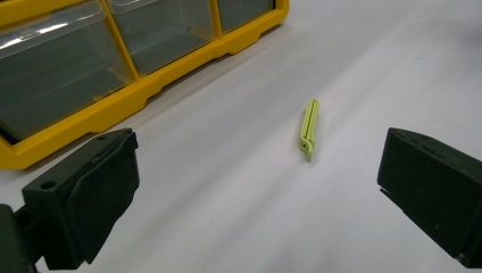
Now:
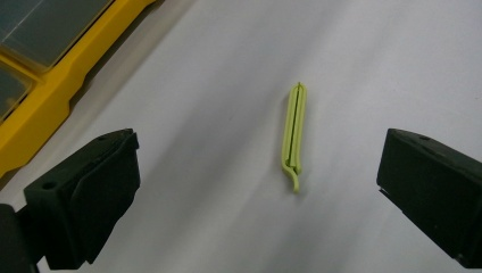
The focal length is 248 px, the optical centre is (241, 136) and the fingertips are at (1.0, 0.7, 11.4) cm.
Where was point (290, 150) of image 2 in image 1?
[307, 130]
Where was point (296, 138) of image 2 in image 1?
[311, 126]
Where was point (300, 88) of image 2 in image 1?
[315, 101]
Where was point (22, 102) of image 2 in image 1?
[118, 90]
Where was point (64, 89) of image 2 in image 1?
[148, 89]
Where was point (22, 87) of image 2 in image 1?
[121, 83]
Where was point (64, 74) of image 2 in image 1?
[153, 79]
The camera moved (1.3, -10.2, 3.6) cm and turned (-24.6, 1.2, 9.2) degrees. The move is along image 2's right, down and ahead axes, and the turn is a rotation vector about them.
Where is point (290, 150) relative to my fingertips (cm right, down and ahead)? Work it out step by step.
In image 1: (307, 130)
Lens distortion: small
With the camera's turn undone = (307, 130) rotated by (24.6, -1.2, -9.2) degrees = (298, 4)
Disparity in y = 4 - 150 = -146 px
Pixels from centre = 4 - 136 = -132 px
Depth = (focal length · move down - pixels from centre · move ahead) / disparity = (248 · (-10.2) - (-132) · 3.6) / (-146) = (-2529.6 - (-475.2)) / (-146) = -2054.4 / (-146) = 14.1 cm
Right of the camera = (x - centre x) · depth / focal length = (290 - 241) · 14.1 / 248 = 2.8 cm
Down from the camera = (y - centre y) · depth / focal length = (150 - 136) · 14.1 / 248 = 0.8 cm
Offset = (right, down, depth) - fingertips = (2.8, 0.8, 14.1) - (1.0, 0.7, 11.4) = (1.8, 0.1, 2.7) cm
Is that point where the fingertips would close? no
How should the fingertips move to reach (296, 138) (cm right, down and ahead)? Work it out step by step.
In image 1: (311, 126)
Lens distortion: small
With the camera's turn undone = (311, 126) rotated by (24.6, -1.2, -9.2) degrees = (302, -2)
Disparity in y = -2 - 138 = -140 px
Pixels from centre = -2 - 136 = -138 px
Depth = (focal length · move down - pixels from centre · move ahead) / disparity = (248 · (-10.2) - (-138) · 3.6) / (-140) = (-2529.6 - (-496.8)) / (-140) = -2032.8 / (-140) = 14.5 cm
Right of the camera = (x - centre x) · depth / focal length = (296 - 241) · 14.5 / 248 = 3.2 cm
Down from the camera = (y - centre y) · depth / focal length = (138 - 136) · 14.5 / 248 = 0.1 cm
Offset = (right, down, depth) - fingertips = (3.2, 0.1, 14.5) - (1.0, 0.7, 11.4) = (2.2, -0.6, 3.1) cm
Is that point where the fingertips would close? no
